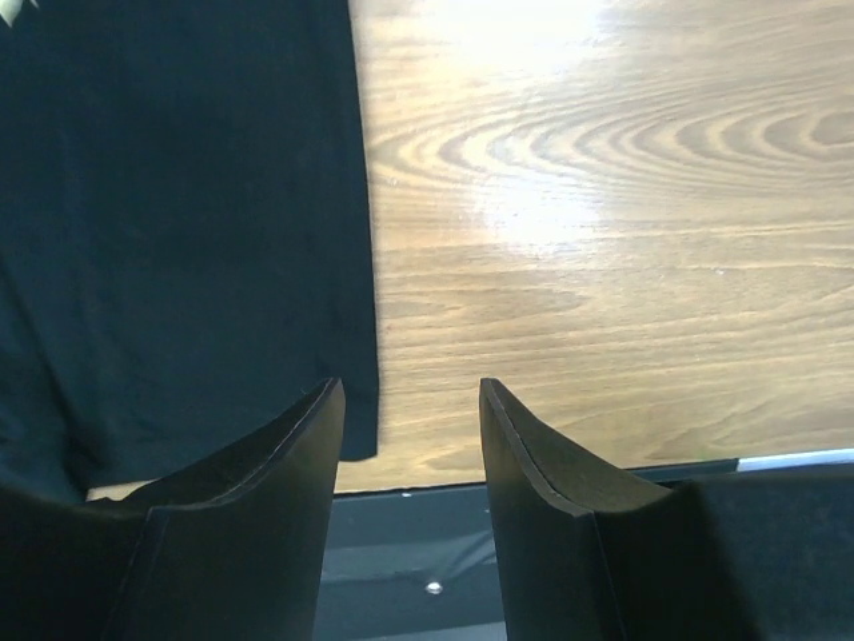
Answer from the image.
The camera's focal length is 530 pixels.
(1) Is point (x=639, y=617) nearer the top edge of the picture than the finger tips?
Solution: No.
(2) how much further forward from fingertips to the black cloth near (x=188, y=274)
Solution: 9.0 centimetres or so.
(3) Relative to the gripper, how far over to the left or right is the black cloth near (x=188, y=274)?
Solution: It's 10.4 centimetres to the left.
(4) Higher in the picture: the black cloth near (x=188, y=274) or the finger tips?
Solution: In the picture, the black cloth near (x=188, y=274) appears higher than the finger tips.
